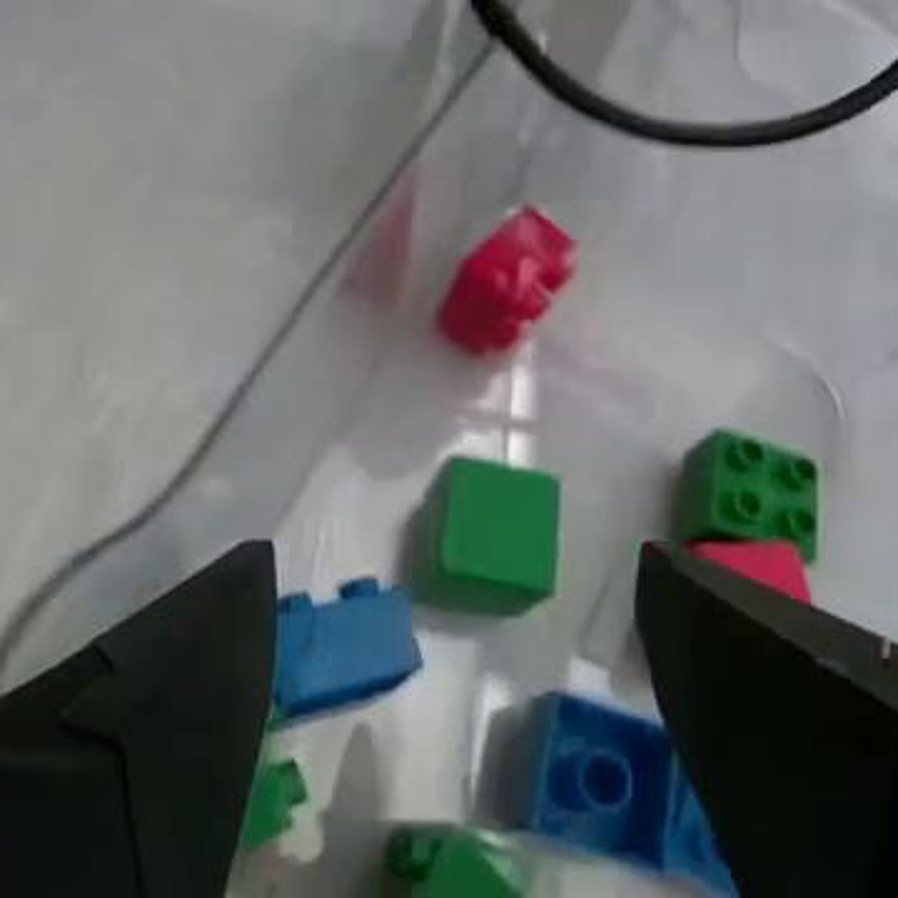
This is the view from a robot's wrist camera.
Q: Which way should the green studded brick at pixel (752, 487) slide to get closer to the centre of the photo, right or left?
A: Left
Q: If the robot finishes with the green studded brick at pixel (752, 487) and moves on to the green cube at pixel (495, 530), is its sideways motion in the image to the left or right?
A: Left
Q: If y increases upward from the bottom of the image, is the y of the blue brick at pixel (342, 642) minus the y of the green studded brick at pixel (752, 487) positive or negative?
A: Negative
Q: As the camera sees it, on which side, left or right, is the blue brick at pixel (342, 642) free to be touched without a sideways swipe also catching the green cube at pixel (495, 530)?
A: Left
